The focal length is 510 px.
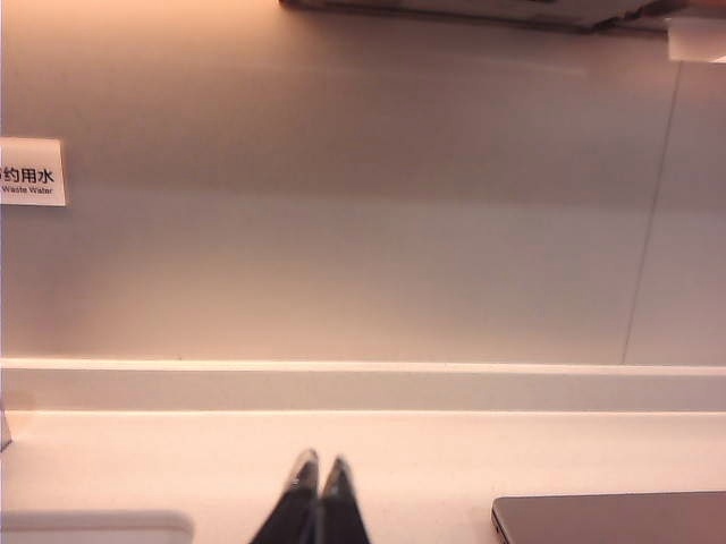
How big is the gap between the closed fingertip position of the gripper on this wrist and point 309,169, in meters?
0.431

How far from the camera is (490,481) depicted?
460 millimetres

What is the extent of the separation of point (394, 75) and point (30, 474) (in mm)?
475

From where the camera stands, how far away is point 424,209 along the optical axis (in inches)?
20.52

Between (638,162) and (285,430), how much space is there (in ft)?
1.478

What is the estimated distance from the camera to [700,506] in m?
0.408

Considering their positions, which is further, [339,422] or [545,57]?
[339,422]

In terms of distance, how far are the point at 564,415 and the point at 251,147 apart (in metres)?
0.442

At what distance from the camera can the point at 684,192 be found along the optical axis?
21.38 inches

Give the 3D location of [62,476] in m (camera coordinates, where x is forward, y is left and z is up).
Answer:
(0.436, 0.261, -0.172)

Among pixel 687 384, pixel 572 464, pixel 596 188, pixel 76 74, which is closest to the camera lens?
pixel 76 74

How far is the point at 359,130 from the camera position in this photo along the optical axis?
494mm

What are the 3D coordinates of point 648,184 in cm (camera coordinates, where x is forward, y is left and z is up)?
(53.7, -28.5, 9.3)

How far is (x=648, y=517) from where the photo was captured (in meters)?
0.393

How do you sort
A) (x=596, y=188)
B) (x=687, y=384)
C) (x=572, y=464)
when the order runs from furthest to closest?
(x=687, y=384)
(x=596, y=188)
(x=572, y=464)

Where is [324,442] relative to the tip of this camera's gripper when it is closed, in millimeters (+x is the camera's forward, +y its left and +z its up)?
(409, 37, -128)

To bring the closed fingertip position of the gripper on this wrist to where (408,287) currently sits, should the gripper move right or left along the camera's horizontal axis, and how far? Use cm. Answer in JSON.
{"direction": "right", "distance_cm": 4.8}

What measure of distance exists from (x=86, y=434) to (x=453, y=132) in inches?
18.03

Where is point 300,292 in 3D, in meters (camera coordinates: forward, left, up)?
(0.533, 0.075, -0.020)

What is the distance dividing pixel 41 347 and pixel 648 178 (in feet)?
2.113

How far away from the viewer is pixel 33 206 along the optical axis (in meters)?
0.486

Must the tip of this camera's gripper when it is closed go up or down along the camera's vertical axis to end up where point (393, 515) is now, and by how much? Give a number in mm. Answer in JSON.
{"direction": "down", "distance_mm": 155}

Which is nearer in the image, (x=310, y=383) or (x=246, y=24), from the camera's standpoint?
(x=246, y=24)

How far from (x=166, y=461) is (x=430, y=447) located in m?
0.245

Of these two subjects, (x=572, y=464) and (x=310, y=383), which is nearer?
(x=572, y=464)

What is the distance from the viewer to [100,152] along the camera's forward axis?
47.8 cm

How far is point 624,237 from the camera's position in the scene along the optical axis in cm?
55.0
